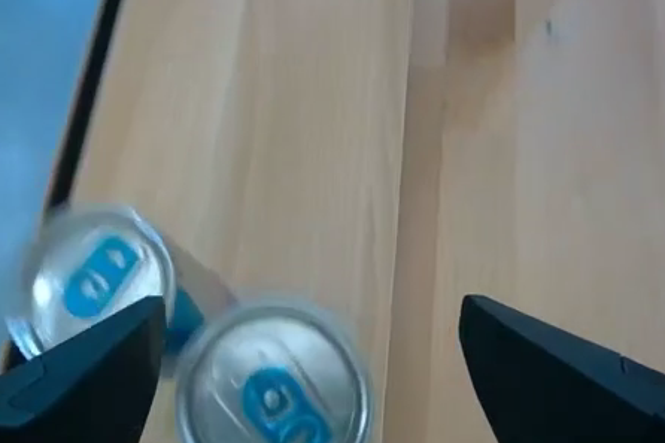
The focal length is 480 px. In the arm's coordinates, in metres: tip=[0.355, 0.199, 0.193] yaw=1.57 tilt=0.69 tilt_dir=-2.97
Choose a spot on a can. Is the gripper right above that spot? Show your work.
Can: pixel (273, 390)
Where the gripper would land: (310, 327)
Offset right in the picture ≈ -0.010 m
Offset up in the picture ≈ -0.016 m
Picture right, in the arm's axes = (cos(yaw), sin(yaw)) = (cos(1.57), sin(1.57)) = (0.001, 1.000)
Picture up, in the arm's axes = (-sin(yaw), cos(yaw)) = (-1.000, 0.001)
Move = offset right * picture right + offset up * picture up = -0.010 * (0.001, 1.000) + (-0.016) * (-1.000, 0.001) = (0.016, -0.010) m
Goal = tip + move = (0.355, 0.199) + (0.016, -0.010) = (0.371, 0.189) m
Length of the move = sqrt(0.016^2 + (-0.010)^2) = 0.019 m
Lined up (within 0.02 m)? 0.019 < 0.02, so yes
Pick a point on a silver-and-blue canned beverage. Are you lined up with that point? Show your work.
Silver-and-blue canned beverage: pixel (103, 261)
Where the gripper would land: (310, 327)
Offset right in the picture ≈ -0.059 m
Offset up in the picture ≈ 0.019 m
Picture right, in the arm's axes = (cos(yaw), sin(yaw)) = (cos(1.57), sin(1.57)) = (0.001, 1.000)
Picture up, in the arm's axes = (-sin(yaw), cos(yaw)) = (-1.000, 0.001)
Move = offset right * picture right + offset up * picture up = -0.059 * (0.001, 1.000) + 0.019 * (-1.000, 0.001) = (-0.019, -0.059) m
Goal = tip + move = (0.355, 0.199) + (-0.019, -0.059) = (0.336, 0.140) m
Length of the move = sqrt((-0.019)^2 + (-0.059)^2) = 0.062 m
Lined up (within 0.02 m)? 0.062 >= 0.02, so no
